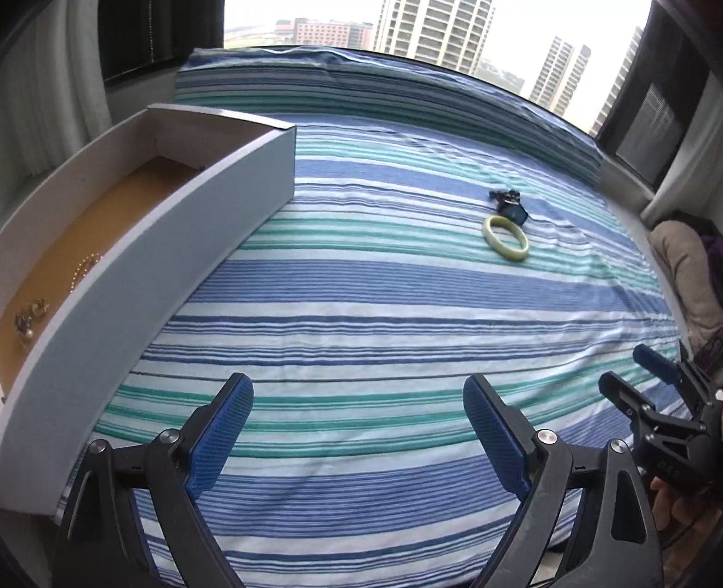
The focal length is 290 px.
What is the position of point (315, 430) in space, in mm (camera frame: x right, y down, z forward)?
(-35, 103, 198)

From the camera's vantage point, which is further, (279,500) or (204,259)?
(204,259)

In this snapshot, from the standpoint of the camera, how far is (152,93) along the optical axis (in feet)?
1.341

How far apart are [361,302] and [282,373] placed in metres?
0.099

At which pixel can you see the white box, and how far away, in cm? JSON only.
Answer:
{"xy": [183, 215], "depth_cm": 18.6}

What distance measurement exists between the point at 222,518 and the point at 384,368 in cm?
18.5

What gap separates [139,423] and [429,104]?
72.4cm

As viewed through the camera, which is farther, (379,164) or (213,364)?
(379,164)

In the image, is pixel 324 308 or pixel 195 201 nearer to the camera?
pixel 195 201

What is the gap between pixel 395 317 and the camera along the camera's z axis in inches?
10.52

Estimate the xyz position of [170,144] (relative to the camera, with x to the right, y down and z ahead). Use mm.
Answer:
(-301, -239, 332)

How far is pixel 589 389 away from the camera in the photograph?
0.253 metres

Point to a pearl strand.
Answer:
(84, 270)

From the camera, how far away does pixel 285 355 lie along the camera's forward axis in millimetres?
228

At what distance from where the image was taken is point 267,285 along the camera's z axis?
26.2 cm

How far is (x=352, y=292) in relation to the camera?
0.275 metres

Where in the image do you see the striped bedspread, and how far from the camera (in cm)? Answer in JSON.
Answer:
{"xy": [382, 294], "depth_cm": 28.0}

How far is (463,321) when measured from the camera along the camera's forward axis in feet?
0.910

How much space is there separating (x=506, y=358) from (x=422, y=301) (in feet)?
0.350

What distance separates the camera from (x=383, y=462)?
191mm
